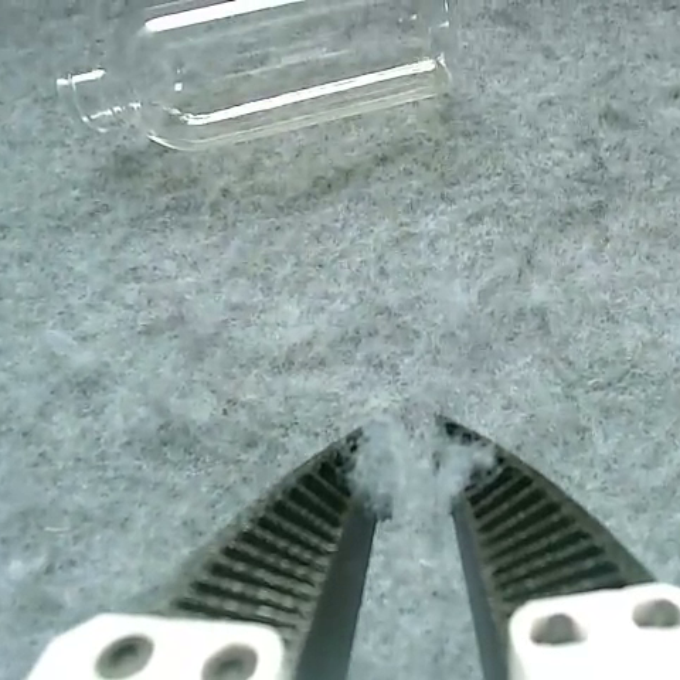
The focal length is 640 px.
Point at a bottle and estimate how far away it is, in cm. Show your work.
Location: (200, 74)
Edges: (71, 75), (449, 75)
Size in the image = 449 - 71 = 378 px
Actual size ≈ 12.9 cm
Depth = focal length · actual size / size in the image = 640 · 12.9 / 378 = 21.8 cm
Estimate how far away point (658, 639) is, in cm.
7.2
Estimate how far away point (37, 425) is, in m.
0.174
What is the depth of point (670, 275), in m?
0.186
